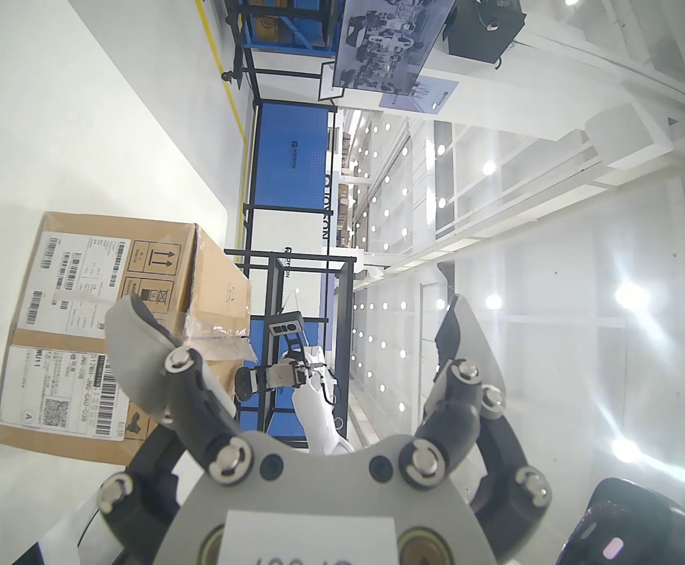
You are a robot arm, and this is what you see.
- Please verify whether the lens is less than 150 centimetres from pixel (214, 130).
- No
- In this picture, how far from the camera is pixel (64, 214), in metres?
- Close to 0.230 metres.
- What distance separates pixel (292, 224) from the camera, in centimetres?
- It's roughly 334.5 centimetres from the lens.
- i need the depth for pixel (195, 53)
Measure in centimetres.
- 171.8 centimetres from the camera.
